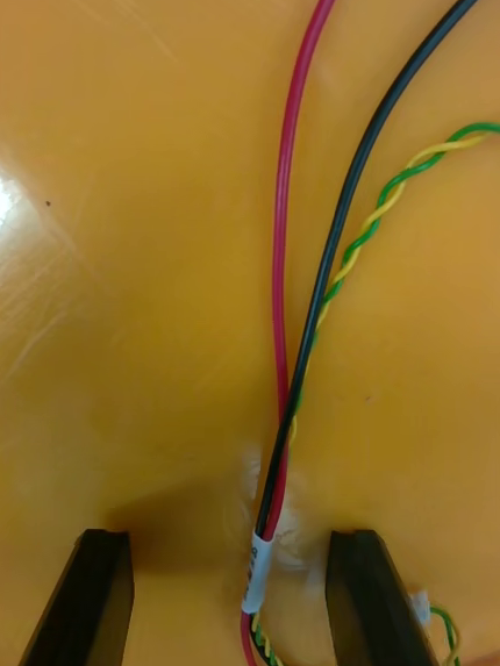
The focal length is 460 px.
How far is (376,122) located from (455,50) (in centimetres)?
1.4

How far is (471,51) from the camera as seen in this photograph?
6.4cm

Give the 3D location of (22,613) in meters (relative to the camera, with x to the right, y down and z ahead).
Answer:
(-0.059, 0.073, 0.118)

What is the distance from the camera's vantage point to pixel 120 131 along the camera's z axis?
0.227ft

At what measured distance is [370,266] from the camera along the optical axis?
3.04 inches

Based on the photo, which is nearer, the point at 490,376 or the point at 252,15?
the point at 252,15

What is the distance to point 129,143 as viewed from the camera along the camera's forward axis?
0.229 feet

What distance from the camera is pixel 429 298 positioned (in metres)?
0.079

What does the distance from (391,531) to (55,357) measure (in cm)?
8.0

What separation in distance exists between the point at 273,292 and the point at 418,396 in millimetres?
34

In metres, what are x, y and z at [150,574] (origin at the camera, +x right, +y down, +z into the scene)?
(-0.024, 0.058, 0.109)

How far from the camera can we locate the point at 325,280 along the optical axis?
77mm

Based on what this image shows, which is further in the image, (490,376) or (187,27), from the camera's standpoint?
(490,376)

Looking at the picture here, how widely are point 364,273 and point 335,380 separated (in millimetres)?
21

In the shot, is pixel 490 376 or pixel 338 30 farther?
pixel 490 376

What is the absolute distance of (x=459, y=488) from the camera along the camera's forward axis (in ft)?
0.315

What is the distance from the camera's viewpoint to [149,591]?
11.2 cm

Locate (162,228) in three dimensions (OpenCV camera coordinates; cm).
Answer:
(-1.5, -1.7, 7.5)

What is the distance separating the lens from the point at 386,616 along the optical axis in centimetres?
8.0
